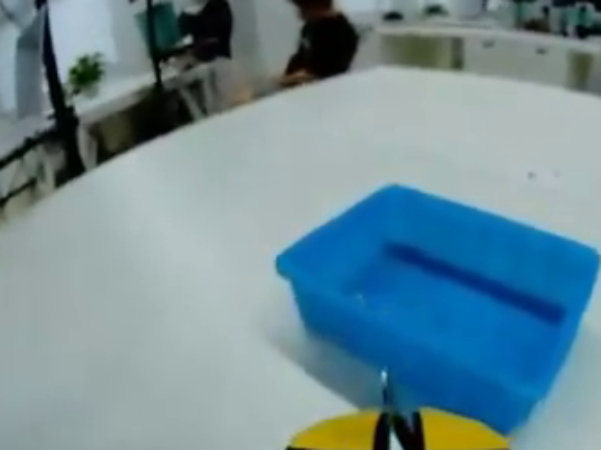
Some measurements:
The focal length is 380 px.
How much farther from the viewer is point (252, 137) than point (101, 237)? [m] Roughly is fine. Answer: 0.2
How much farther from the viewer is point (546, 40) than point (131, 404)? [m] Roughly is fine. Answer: 1.7
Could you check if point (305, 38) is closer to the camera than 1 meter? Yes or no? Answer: no
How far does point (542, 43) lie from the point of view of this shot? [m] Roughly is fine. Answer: 1.8
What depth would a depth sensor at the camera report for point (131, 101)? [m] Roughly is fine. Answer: 1.9
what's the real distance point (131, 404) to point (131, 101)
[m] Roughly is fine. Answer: 2.0
